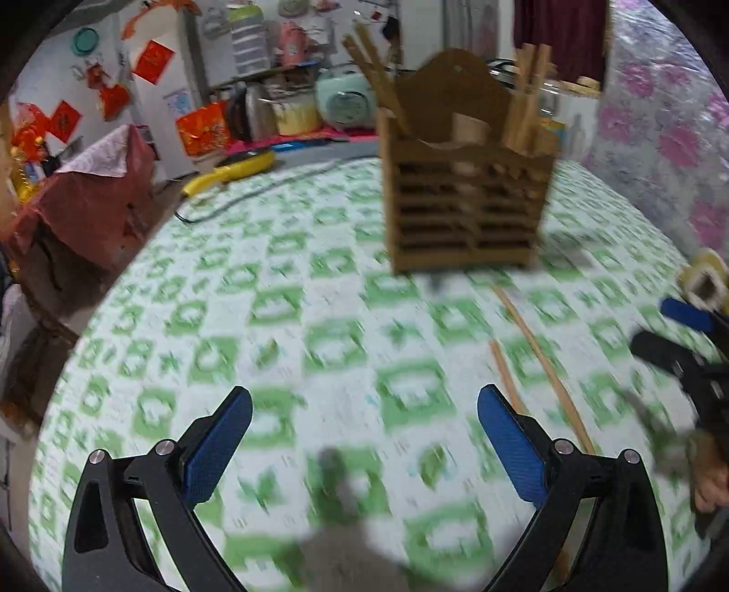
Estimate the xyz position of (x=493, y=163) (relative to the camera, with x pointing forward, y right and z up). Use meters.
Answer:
(0.170, 0.093, 0.108)

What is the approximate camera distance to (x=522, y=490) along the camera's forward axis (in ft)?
0.213

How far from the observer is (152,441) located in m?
0.136

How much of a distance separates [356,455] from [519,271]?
0.216 m

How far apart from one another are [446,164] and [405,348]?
0.134 metres

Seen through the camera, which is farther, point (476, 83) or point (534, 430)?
point (476, 83)

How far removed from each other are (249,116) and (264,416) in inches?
38.82

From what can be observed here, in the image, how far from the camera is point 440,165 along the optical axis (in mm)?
175

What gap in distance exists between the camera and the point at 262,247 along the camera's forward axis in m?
0.290

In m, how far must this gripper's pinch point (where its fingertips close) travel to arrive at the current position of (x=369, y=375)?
0.046

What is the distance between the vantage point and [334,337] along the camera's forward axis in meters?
0.198

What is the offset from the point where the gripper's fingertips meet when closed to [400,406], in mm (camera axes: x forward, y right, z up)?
(28, 20, -22)

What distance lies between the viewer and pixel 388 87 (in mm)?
161

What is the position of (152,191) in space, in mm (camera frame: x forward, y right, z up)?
(1807, -1918, 1075)

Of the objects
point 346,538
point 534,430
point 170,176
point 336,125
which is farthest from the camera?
point 170,176

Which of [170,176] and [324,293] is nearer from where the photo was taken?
[324,293]

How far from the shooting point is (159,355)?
0.625 feet

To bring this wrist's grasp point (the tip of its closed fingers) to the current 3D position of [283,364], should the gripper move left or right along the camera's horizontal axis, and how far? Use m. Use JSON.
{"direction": "left", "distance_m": 0.056}

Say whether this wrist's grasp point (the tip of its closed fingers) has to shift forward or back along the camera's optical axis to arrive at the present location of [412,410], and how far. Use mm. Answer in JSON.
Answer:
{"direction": "forward", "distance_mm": 26}

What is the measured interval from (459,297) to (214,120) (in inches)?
75.94

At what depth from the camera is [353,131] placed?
2.419ft

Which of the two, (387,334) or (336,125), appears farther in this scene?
(336,125)

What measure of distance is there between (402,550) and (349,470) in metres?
0.054

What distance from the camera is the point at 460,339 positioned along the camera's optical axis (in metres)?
0.191

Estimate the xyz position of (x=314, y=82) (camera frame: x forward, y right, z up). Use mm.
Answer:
(1496, -370, 1638)

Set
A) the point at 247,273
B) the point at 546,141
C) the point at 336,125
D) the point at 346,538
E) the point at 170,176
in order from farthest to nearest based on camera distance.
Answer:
the point at 170,176 > the point at 336,125 > the point at 247,273 > the point at 546,141 > the point at 346,538

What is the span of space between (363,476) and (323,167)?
513 mm
